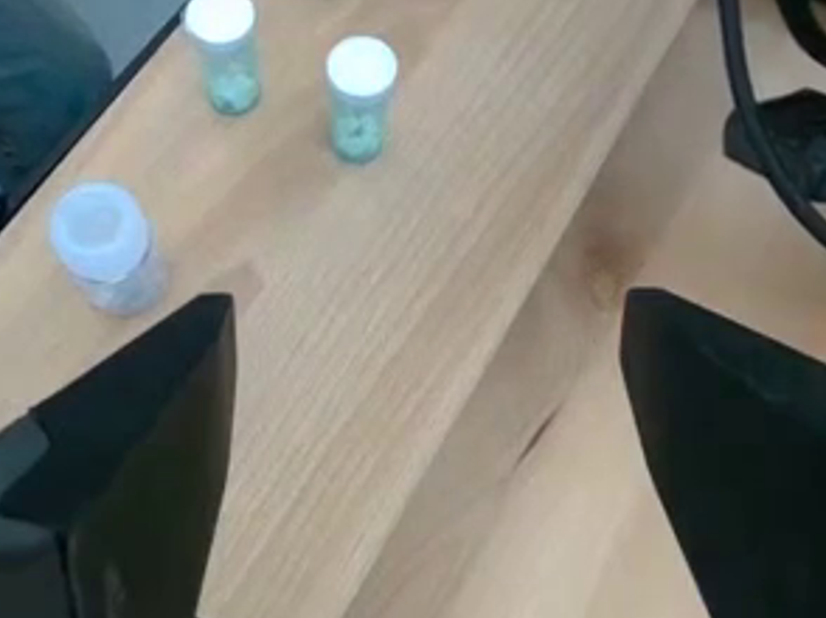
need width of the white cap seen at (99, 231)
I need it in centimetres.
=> 3 cm
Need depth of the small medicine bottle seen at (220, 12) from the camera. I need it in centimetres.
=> 35 cm
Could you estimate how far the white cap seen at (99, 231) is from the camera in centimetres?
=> 31 cm
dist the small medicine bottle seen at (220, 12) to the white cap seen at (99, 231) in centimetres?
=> 10 cm
